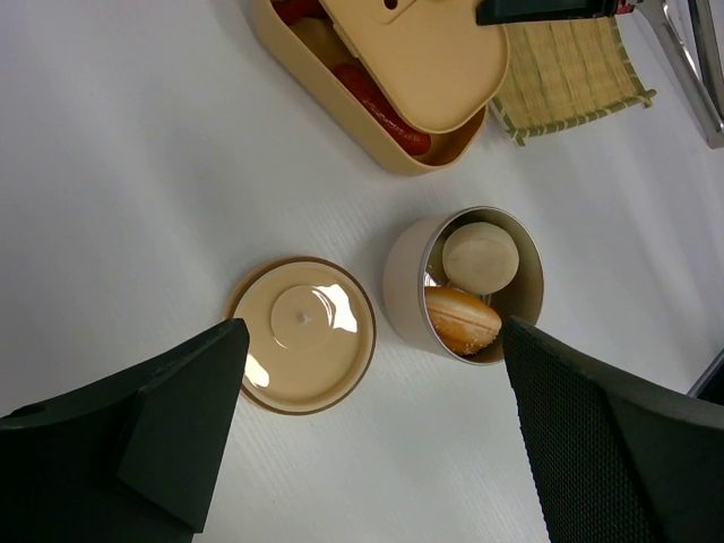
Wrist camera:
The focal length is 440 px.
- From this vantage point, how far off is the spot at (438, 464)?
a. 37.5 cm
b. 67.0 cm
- a
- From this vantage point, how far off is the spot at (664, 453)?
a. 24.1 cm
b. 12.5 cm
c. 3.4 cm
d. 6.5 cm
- d
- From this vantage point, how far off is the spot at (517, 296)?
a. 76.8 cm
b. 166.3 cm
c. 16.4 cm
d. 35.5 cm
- d
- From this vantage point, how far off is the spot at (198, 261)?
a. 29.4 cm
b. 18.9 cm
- a
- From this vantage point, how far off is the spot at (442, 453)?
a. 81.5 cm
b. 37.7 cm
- b
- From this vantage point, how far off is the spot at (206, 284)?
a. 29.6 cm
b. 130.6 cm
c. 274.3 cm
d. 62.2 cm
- a
